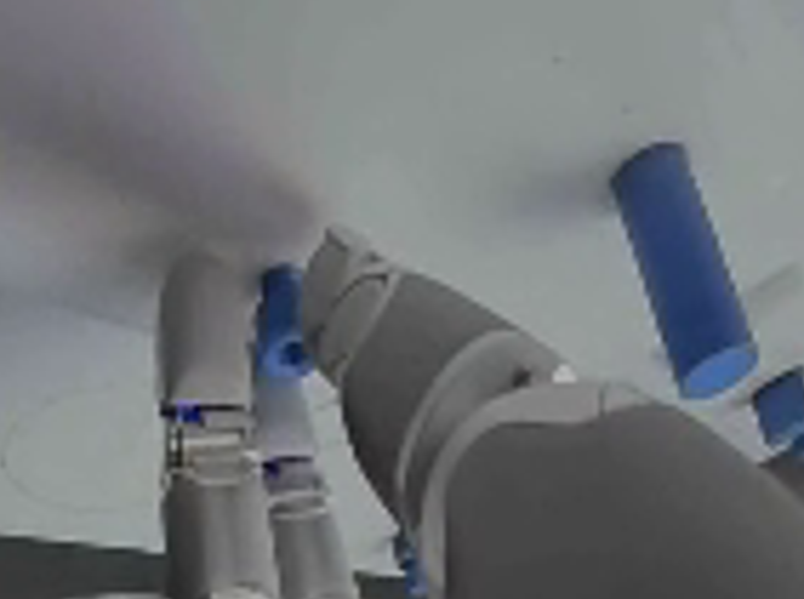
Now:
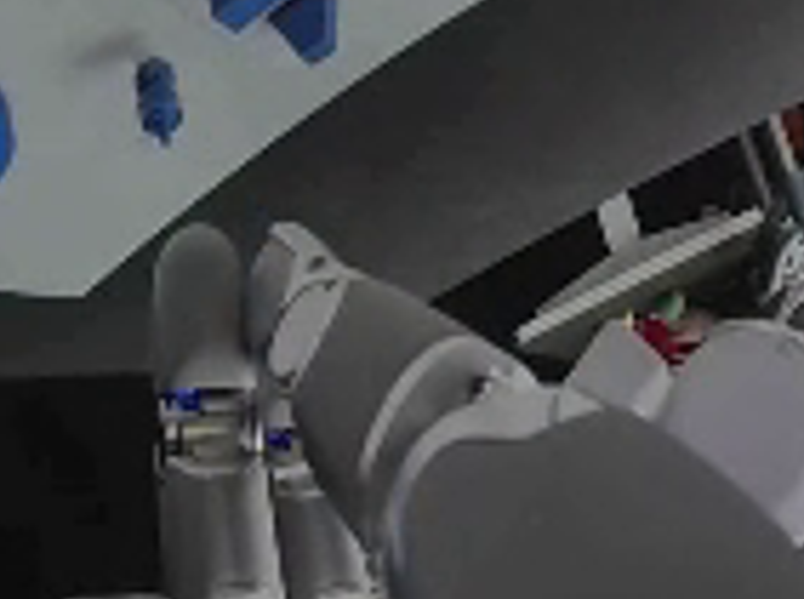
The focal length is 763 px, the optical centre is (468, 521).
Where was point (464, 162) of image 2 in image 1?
out of view
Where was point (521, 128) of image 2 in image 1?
out of view
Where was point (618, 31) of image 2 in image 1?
out of view
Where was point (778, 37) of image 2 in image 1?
out of view
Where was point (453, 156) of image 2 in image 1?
out of view
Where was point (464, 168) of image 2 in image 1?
out of view
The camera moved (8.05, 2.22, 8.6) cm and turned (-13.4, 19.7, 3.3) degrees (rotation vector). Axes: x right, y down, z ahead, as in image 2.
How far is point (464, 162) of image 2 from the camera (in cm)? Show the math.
Same point in image 1: out of view, so can't triangulate
Estimated depth ≈ 44.9 cm
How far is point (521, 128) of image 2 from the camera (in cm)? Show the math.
Same point in image 1: out of view, so can't triangulate
Estimated depth ≈ 43.5 cm
